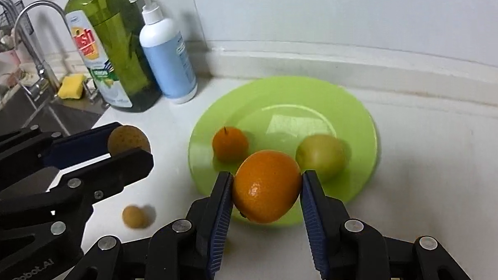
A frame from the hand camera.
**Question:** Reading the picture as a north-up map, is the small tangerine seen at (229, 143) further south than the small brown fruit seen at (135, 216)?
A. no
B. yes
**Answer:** A

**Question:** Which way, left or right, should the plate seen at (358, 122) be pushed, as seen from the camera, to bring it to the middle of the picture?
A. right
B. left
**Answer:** B

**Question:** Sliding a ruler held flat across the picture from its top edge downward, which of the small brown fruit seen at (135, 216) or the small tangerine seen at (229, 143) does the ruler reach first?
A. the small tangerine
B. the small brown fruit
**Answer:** A

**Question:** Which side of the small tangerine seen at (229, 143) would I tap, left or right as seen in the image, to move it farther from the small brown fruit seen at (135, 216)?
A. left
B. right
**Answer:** A

